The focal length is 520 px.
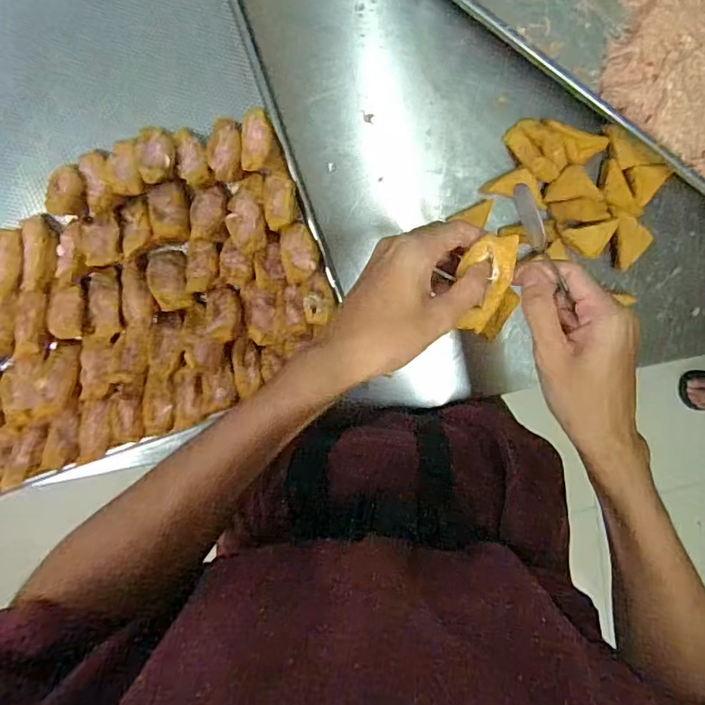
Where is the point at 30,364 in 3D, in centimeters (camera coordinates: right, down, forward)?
(-34.6, 0.6, 63.9)

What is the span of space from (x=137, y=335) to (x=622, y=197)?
23.08 inches

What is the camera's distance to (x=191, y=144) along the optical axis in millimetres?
573

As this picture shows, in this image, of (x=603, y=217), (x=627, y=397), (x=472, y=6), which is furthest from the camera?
(x=603, y=217)

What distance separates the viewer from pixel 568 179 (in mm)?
591

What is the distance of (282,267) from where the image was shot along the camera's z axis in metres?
0.582

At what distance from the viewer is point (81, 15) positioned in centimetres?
59.9

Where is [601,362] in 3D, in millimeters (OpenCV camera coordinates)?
(168, 7, 332)

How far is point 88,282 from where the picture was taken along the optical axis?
1.991 feet

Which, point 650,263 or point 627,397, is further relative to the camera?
point 650,263

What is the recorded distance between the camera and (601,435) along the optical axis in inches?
13.45

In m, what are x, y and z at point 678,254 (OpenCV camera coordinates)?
(0.442, -0.132, 0.634)

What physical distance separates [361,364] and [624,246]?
0.455m

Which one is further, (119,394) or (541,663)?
(119,394)

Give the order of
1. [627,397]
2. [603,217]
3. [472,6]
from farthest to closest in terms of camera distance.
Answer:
[603,217], [472,6], [627,397]

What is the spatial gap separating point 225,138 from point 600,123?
1.473ft

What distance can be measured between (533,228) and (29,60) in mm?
604

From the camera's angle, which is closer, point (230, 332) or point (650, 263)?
point (230, 332)

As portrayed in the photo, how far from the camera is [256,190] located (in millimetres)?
585

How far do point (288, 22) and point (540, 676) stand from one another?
1579mm

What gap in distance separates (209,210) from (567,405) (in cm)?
43.1

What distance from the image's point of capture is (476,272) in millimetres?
369

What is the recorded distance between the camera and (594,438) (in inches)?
13.53
